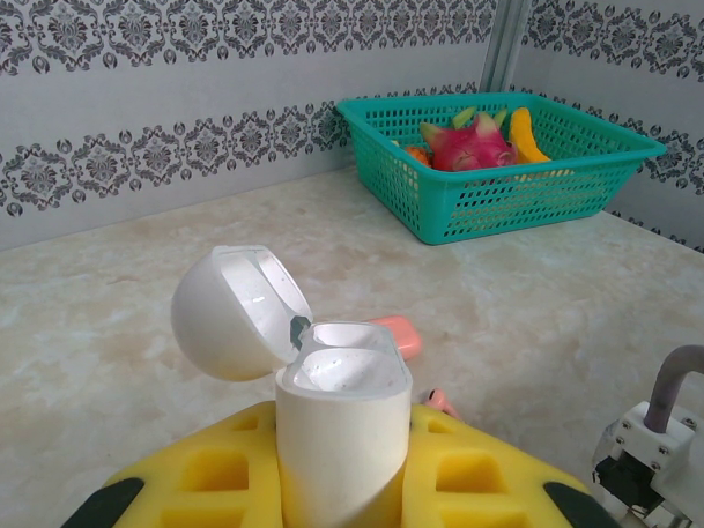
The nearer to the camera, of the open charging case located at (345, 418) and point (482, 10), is the open charging case located at (345, 418).
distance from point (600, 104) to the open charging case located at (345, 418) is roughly 0.768 m
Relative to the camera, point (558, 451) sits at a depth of 0.318 m.
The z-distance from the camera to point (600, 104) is 0.683 m.
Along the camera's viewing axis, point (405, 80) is 0.689 m out.
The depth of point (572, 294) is 0.473 m.
